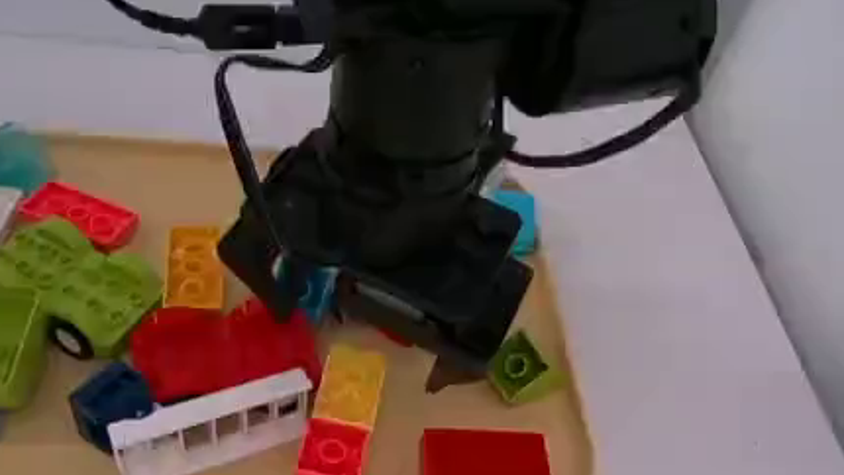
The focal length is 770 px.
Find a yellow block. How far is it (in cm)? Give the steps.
Pixel: (350, 385)
Endpoints: (322, 379), (379, 392)
Apparent span = sqrt((379 - 322)^2 + (392 - 379)^2) = 58 px
Actual span ≈ 3.1 cm
Depth = focal length * actual span / apparent span = 770 * 3.1 / 58 = 41.2 cm
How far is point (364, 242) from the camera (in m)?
0.30
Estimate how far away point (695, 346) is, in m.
0.50
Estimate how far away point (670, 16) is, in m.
0.25
